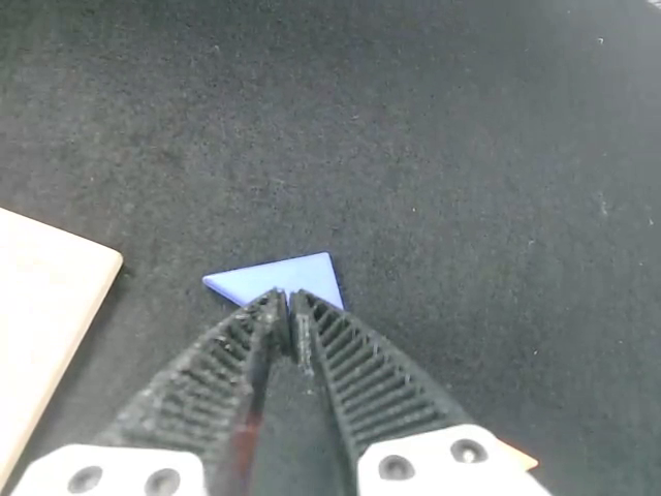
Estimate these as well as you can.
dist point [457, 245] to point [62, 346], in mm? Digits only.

155

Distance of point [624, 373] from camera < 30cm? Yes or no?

yes

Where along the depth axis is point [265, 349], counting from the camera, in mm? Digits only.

113

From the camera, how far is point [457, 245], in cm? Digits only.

20.5

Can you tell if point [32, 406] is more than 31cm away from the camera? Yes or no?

no

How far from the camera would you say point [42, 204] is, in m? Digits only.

0.174

